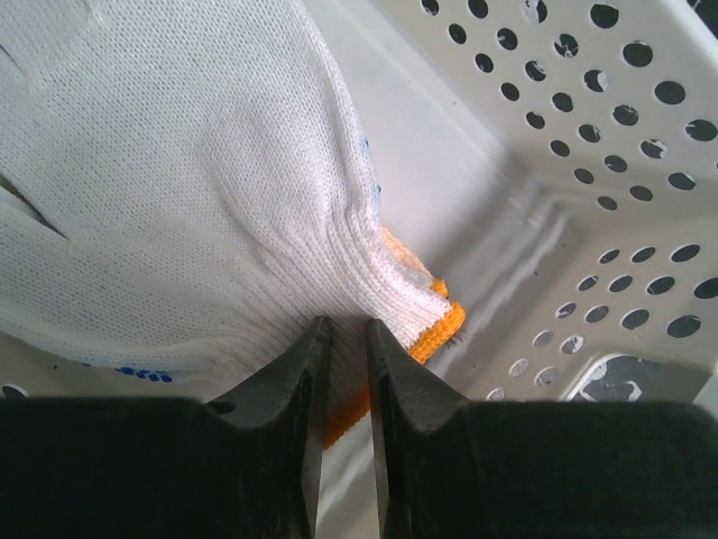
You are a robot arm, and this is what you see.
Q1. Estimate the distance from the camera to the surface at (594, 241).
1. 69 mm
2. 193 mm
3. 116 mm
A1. 2.

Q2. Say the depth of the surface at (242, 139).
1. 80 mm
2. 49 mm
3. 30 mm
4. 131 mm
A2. 4.

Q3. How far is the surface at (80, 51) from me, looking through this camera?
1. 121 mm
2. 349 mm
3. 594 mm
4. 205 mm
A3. 1.

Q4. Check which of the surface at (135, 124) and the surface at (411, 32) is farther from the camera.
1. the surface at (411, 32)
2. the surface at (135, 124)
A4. 1.

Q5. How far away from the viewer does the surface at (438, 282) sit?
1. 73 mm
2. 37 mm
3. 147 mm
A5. 3.

